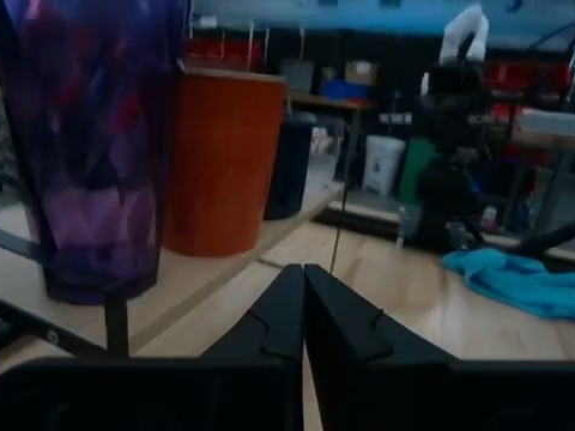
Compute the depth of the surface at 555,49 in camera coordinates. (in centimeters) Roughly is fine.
About 441 centimeters from the camera.

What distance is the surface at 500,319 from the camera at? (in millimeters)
Its depth is about 530 millimeters.

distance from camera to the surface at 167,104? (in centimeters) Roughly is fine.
Depth: 19 centimeters.

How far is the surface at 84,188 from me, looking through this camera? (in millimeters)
174 millimeters.

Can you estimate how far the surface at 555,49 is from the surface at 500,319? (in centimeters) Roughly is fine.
Around 512 centimeters, point to point.

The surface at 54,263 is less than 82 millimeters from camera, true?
No

